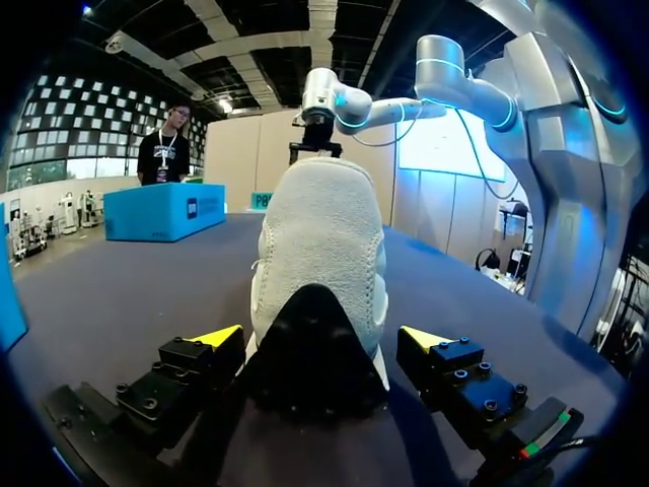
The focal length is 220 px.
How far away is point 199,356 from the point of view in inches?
2.43

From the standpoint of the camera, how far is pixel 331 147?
504mm

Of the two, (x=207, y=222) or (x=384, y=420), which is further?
(x=207, y=222)

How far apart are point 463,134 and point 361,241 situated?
2079 mm

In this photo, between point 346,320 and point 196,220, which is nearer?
point 346,320

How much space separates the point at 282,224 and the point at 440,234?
8.425 ft

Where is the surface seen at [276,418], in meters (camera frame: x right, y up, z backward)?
(-0.025, -0.091, -0.086)

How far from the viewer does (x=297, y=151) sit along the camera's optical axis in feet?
1.65

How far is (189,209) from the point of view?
1.578ft

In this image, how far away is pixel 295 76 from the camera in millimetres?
4077

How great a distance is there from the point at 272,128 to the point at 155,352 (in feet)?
8.51

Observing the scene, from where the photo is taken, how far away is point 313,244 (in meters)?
0.08

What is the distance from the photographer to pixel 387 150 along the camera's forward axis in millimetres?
2001

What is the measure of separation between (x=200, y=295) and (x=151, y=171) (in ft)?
5.30

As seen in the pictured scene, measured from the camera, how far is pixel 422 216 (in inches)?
86.29

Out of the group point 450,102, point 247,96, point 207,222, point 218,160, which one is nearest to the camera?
point 450,102

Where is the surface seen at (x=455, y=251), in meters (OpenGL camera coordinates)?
(1.630, -0.033, -2.269)

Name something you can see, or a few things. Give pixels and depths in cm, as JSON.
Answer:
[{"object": "shoe", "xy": [318, 255], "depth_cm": 7.9}]
